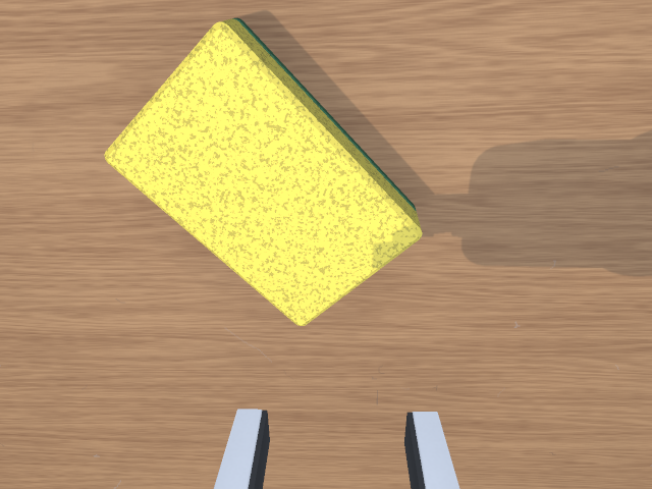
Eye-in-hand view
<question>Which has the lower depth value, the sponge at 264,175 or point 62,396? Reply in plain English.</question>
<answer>The nearer one is the sponge at 264,175.</answer>
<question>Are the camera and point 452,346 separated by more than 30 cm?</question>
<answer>no</answer>
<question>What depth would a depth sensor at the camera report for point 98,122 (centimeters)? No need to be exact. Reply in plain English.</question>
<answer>Point 98,122 sits about 20 cm away.</answer>
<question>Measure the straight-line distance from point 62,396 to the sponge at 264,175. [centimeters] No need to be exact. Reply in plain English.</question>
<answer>Just about 19 cm.</answer>
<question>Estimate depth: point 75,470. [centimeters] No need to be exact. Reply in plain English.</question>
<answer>Estimated at 31 cm.</answer>
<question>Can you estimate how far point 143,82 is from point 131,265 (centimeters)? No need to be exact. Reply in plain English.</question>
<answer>~9 cm</answer>
